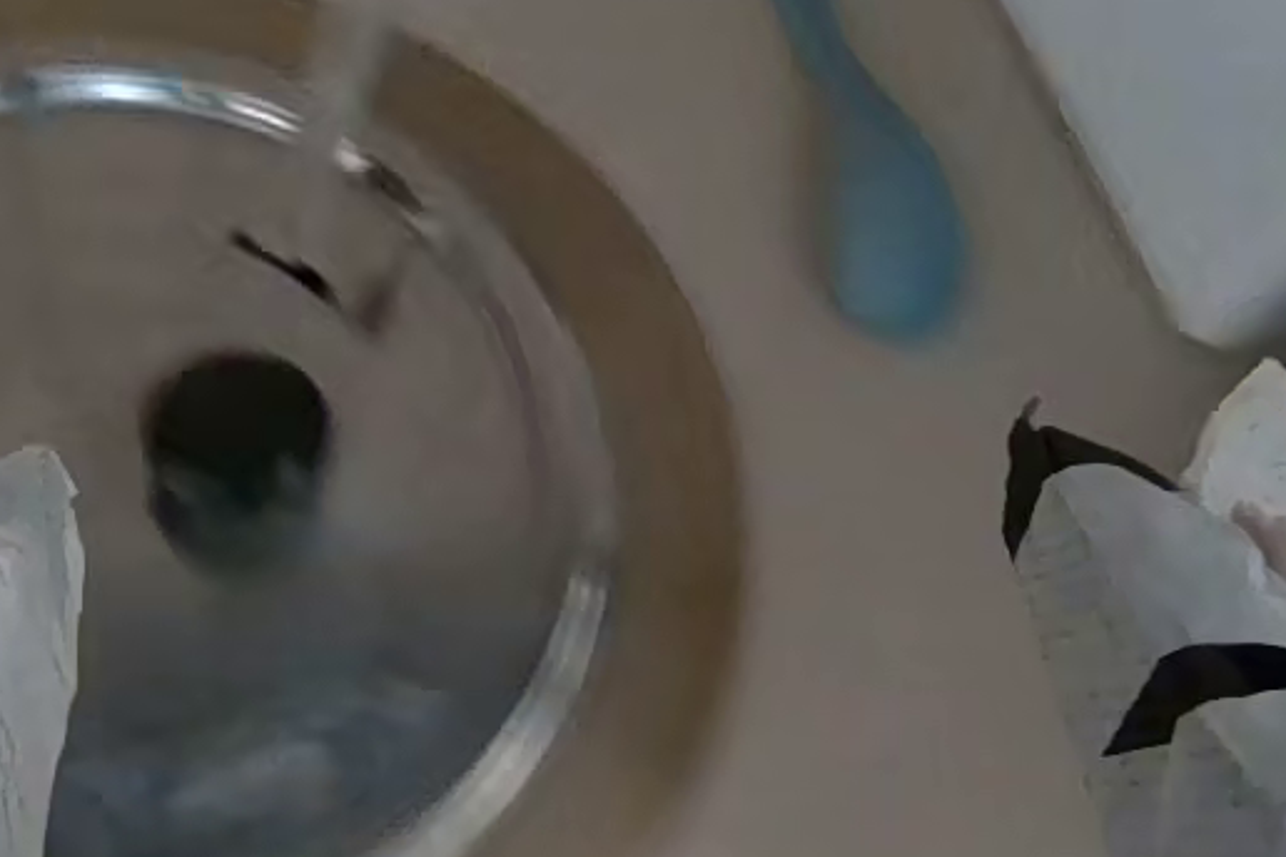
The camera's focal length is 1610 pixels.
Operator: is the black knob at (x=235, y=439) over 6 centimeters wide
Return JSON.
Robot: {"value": false}
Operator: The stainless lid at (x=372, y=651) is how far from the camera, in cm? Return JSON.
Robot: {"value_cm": 38.3}
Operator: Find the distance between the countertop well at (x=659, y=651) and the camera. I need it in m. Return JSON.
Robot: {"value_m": 0.389}
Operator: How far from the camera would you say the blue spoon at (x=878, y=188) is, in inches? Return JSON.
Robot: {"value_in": 17.2}
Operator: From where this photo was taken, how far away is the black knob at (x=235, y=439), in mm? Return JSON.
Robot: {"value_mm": 381}
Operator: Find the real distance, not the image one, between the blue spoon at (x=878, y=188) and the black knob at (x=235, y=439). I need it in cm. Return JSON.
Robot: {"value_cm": 19.1}
